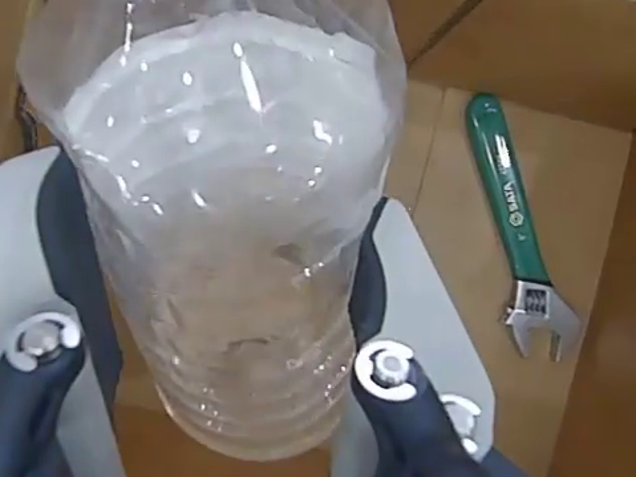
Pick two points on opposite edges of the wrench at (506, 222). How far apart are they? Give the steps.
Actual size ≈ 15.5 cm
Endpoints: (466, 111), (556, 361)
Apparent size = √((556 - 466)² + (361 - 111)²) = 266 px
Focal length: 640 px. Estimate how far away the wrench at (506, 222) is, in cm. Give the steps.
Distance = focal length × actual size / apparent size = 640 × 15.5 / 266 = 37.3 cm
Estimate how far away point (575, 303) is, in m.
0.367
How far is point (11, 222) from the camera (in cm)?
10.8
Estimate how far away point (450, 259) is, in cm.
36.8
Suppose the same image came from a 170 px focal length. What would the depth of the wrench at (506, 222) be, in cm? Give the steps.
Distance = focal length × actual size / apparent size = 170 × 15.5 / 266 = 9.9 cm
